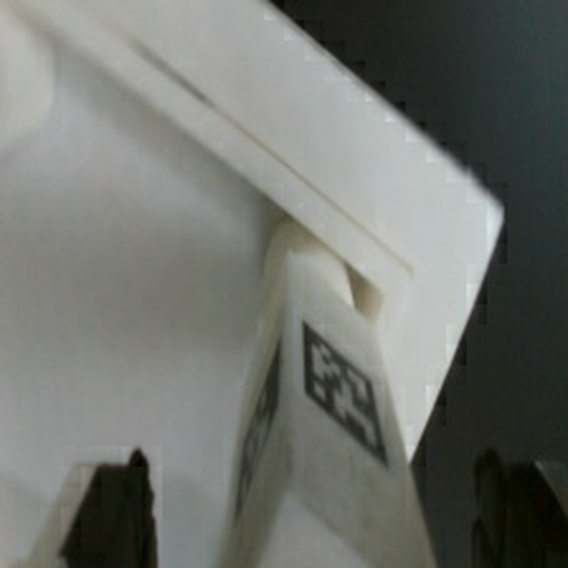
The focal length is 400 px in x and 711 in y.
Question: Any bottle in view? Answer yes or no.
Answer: No.

